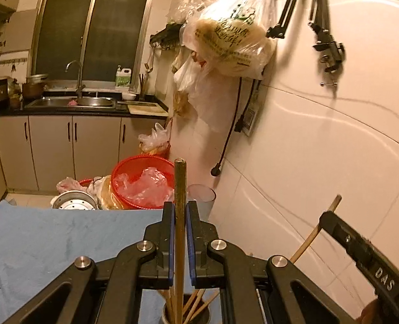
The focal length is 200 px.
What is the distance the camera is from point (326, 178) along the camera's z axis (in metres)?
0.376

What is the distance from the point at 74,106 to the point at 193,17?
115.5 centimetres

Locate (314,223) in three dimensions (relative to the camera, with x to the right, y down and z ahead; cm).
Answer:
(27.4, 14.4, 39.6)

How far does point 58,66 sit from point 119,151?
3.700 feet

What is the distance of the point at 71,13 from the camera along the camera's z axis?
3.888ft

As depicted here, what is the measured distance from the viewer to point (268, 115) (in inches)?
21.43

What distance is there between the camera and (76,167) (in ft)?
4.423

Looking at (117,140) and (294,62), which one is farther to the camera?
(117,140)

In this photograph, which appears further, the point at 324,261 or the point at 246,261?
the point at 324,261

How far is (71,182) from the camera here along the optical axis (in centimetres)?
81.4

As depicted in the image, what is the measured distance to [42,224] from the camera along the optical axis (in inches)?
15.79

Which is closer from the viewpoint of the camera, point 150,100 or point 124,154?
point 124,154

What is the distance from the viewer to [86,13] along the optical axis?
1.259 m

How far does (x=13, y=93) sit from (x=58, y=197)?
1119mm

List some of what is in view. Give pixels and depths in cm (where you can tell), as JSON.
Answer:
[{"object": "white tiled wall", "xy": [338, 160], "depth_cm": 34.9}, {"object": "blue cloth-covered table", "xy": [48, 251], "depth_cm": 34.4}, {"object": "wooden chopstick", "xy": [179, 245]}, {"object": "red basket", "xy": [143, 182], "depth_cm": 78.1}]

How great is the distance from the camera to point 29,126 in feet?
3.396

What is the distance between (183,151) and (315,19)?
950mm

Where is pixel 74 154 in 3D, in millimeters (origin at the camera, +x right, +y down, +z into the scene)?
(-941, -53, 1294)
